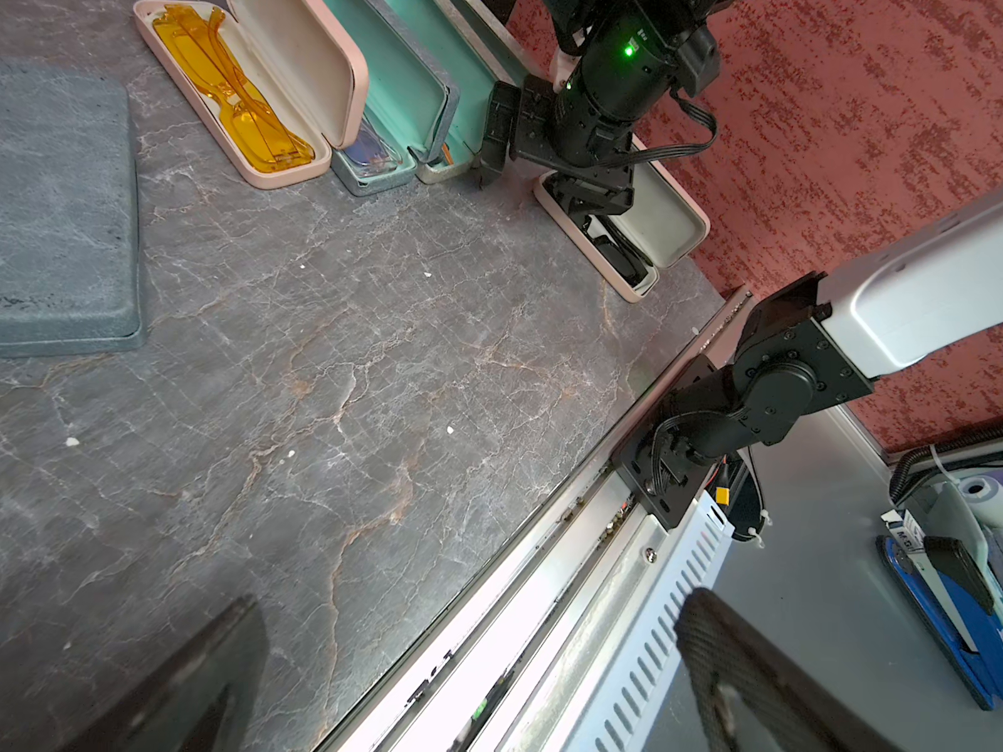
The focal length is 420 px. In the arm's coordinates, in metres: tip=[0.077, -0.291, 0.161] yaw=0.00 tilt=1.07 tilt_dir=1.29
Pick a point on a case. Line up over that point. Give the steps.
Case: at (297, 53)
Where the gripper would land: (337, 630)
Error right in the picture ≈ -0.096 m
Error up in the picture ≈ 0.358 m
Picture right, in the arm's axes = (cos(yaw), sin(yaw)) = (cos(0.00), sin(0.00)) = (1.000, 0.000)
Picture up, in the arm's axes = (-sin(yaw), cos(yaw)) = (0.000, 1.000)
Move = error right * picture right + error up * picture up = -0.096 * (1.000, 0.000) + 0.358 * (0.000, 1.000) = (-0.096, 0.358) m
Target = tip + move = (0.077, -0.291) + (-0.096, 0.358) = (-0.019, 0.067) m
Length of the move = sqrt((-0.096)^2 + 0.358^2) = 0.371 m
Lined up before the move (within 0.02 m)? 0.371 >= 0.02, so no
